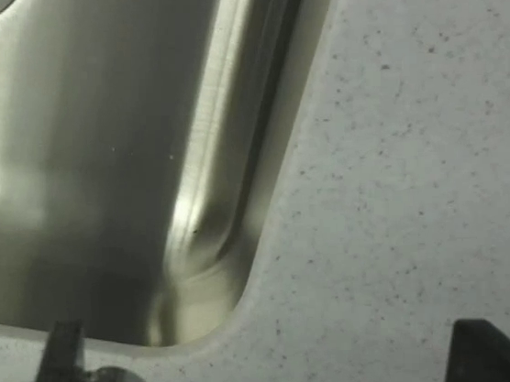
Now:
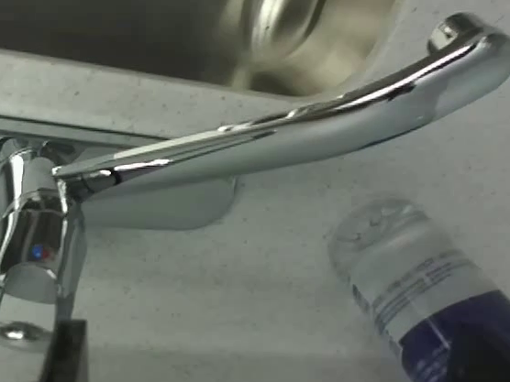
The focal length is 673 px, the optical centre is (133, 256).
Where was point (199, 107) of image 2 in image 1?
[13, 360]
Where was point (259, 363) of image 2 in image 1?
out of view
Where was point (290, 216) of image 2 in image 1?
out of view
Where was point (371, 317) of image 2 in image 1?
out of view
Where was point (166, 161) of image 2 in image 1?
out of view
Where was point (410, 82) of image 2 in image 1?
out of view
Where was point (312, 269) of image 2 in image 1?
out of view
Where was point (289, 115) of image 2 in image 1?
out of view
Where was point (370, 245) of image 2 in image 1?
out of view
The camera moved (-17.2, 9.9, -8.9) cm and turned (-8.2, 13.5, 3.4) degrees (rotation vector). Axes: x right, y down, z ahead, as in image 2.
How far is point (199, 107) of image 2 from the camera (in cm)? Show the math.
Match in image 1: (13, 360)
Lens distortion: small
With the camera's turn undone = (13, 360) rotated by (8.2, -13.5, -3.4) degrees = (-154, 279)
Parallax in x = -154 - 199 = -353 px
Pixels from centre = -154 - 133 = -287 px
Depth = (focal length × move right - pixels from centre × move ahead) / parallax = (673 × (-17.2) - (-287) × (-8.9)) / (-353) = (-11575.6 - 2554.3) / (-353) = -14129.9 / (-353) = 40.0 cm
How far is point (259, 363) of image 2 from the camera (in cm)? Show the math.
Match in image 1: out of view, so can't triangulate
Estimated depth ≈ 52.8 cm
